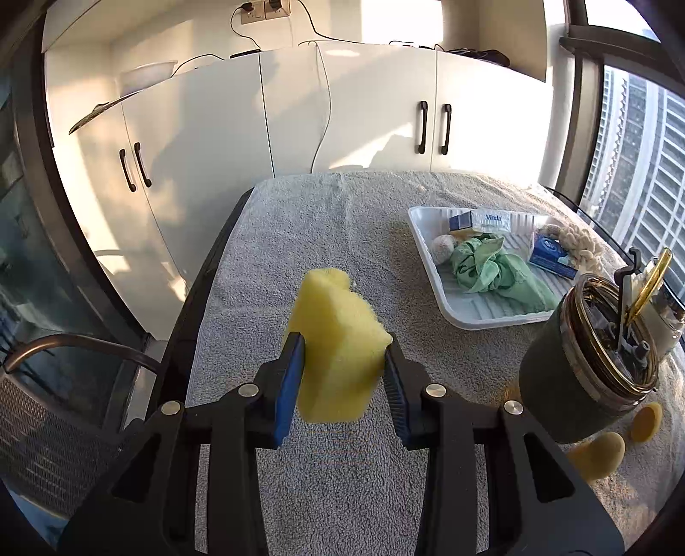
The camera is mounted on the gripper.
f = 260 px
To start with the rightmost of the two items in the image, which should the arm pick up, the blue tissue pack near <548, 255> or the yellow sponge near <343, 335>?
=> The blue tissue pack
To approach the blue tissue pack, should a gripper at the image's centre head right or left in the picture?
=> Right
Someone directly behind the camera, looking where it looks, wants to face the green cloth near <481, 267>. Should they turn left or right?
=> Right
